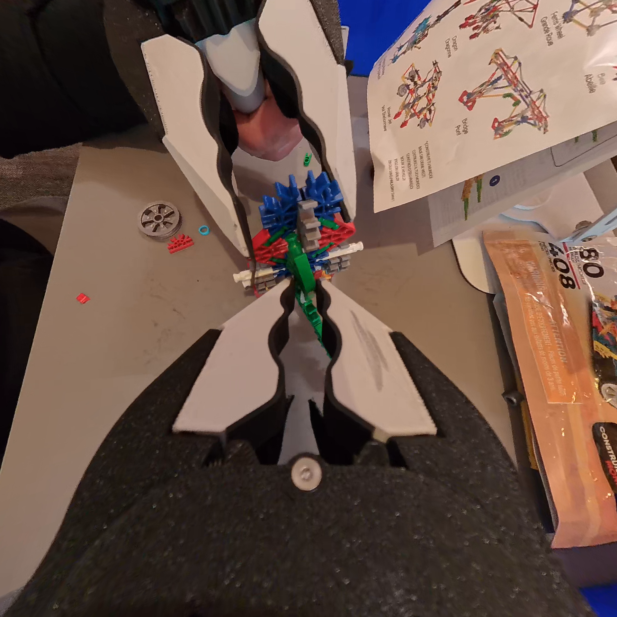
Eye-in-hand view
Q: How big is the depth gap between the green rod at (310, 310) and the model at (300, 227) (cm)? Leave out the unit.
A: 2.6
Q: Looking at this photo, is the grey wheel at (159, 220) or the spot at (557, 519) farther from where the picture was taken?
A: grey wheel at (159, 220)
Q: How far away does the red connector at (180, 243) sit from the point where this was shot (cm)? Leave out the unit.
A: 23.9
Q: Which is closer to where the photo was taken from, the spot at (503, 49) or the spot at (1, 599)?
A: spot at (503, 49)
Q: Judging from the image, how far is the model at (300, 227) from the spot at (557, 519) (cm)? Leave out the unit.
A: 25.1
Q: Guess how far the spot at (147, 2) is from the lens. Use cm. Leave out the unit.
A: 11.2
Q: Could you estimate how far the spot at (425, 172) is from the camera (cm)? Leave out the unit.
A: 15.2
